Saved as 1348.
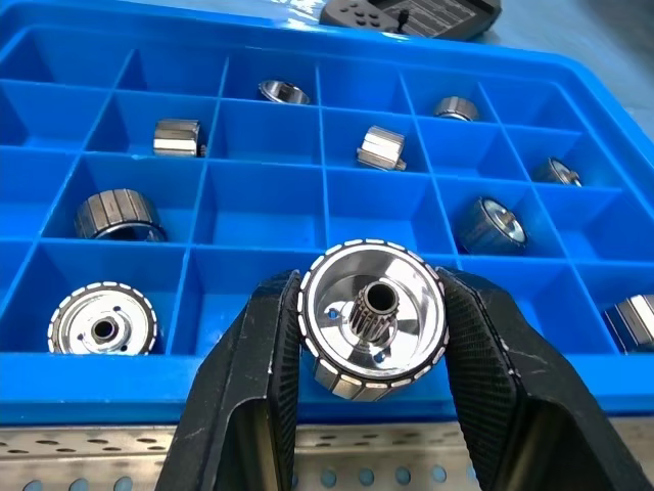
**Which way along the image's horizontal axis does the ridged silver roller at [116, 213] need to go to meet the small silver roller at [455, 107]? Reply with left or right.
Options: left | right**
right

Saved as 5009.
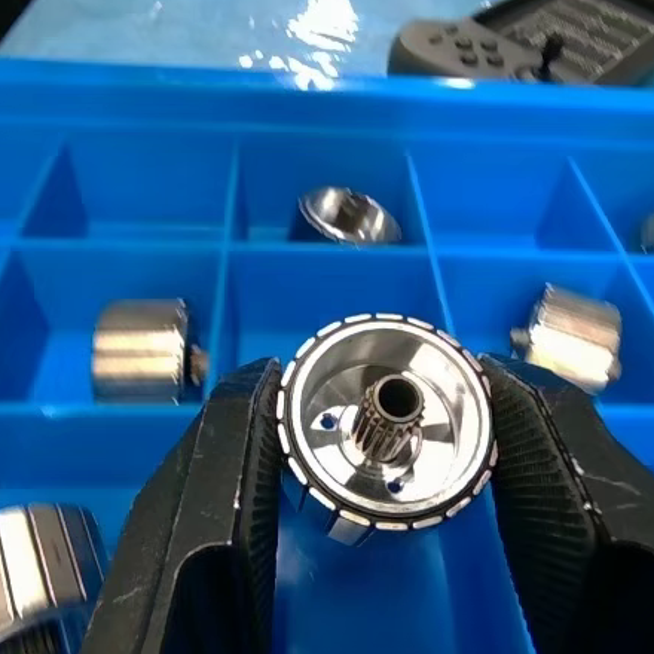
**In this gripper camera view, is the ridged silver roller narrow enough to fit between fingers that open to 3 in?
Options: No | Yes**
Yes

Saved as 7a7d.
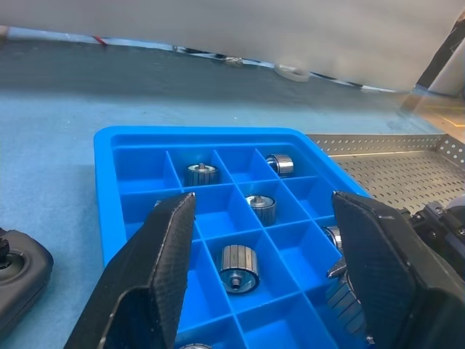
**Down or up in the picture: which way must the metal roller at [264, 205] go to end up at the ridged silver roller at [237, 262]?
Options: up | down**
down

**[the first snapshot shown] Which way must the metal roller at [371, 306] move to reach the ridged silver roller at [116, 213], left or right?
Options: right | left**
left

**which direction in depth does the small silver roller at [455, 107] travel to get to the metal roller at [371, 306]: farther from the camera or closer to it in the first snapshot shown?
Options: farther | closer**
closer

